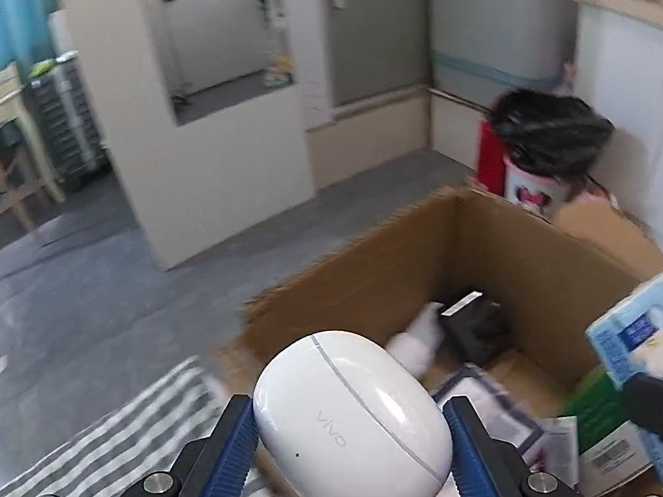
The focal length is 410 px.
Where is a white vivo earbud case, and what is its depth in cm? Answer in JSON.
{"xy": [352, 430], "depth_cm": 9.4}
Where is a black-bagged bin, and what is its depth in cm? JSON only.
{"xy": [551, 138], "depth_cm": 92.6}
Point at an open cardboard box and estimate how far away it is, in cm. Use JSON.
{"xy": [417, 251], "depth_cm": 33.9}
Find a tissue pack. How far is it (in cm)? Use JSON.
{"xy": [656, 338], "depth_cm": 11.4}
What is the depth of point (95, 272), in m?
1.28
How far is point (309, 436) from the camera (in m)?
0.09
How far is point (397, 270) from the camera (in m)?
0.34
